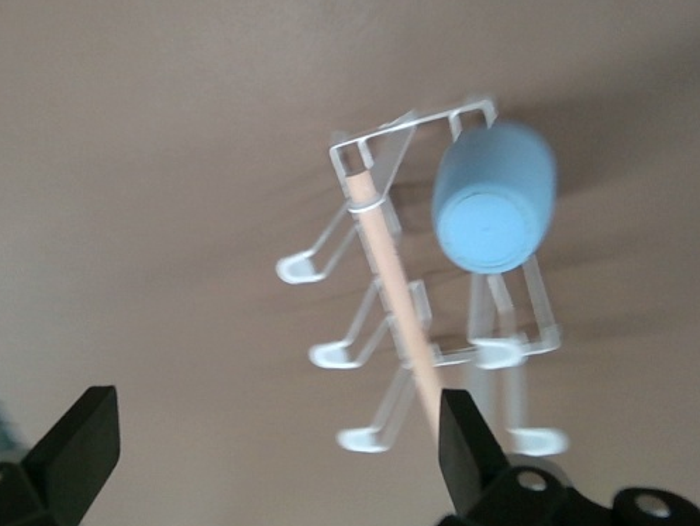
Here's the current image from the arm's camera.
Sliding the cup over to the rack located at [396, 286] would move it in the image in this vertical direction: down.
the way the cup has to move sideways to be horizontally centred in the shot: left.
